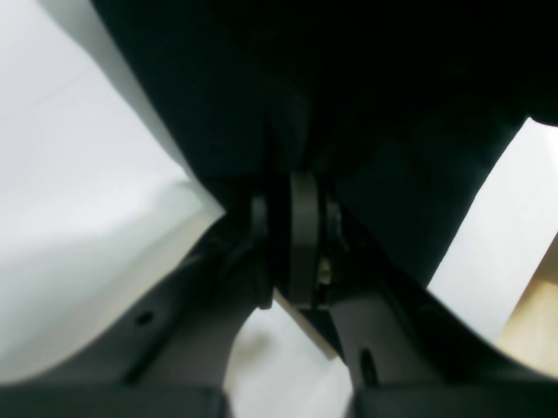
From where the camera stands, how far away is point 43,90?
10.1cm

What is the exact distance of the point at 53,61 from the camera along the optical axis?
0.10m

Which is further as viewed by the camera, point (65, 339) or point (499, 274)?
point (499, 274)

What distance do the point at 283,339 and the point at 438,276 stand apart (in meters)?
0.11

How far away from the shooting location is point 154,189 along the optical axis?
0.382 feet

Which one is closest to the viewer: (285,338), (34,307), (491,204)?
(34,307)

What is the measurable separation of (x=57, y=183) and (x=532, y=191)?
0.28 meters

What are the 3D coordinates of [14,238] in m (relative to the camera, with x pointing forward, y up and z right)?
(0.096, -0.009, -0.079)

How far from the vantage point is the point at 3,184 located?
0.10m

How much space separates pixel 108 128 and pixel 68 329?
0.07 metres

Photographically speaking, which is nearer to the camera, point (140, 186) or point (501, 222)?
point (140, 186)

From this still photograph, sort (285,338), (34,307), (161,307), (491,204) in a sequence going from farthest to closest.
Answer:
1. (491,204)
2. (285,338)
3. (34,307)
4. (161,307)

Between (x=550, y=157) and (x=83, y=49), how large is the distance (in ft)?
0.97

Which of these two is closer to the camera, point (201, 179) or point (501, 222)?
point (201, 179)

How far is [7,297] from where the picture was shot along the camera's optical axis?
9.5 cm

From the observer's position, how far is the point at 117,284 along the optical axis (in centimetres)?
10.8

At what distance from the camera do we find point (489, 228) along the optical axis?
20.1 cm

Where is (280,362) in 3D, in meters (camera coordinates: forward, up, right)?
(0.134, -0.066, 0.001)

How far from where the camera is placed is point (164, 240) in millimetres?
116

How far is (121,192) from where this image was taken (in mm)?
111

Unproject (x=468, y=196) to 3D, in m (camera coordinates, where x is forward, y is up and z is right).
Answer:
(0.186, 0.008, 0.115)

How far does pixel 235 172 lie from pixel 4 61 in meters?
0.08

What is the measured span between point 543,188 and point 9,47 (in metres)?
0.31
